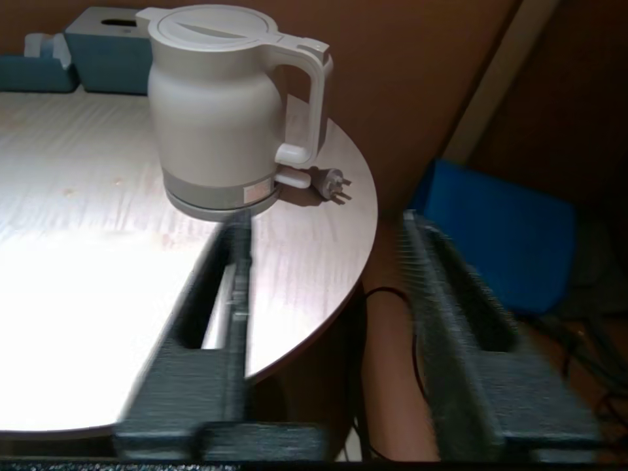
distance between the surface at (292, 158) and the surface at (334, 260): 0.113 m
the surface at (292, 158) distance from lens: 0.433 m
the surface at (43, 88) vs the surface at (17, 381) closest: the surface at (17, 381)
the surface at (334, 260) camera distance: 0.433 m
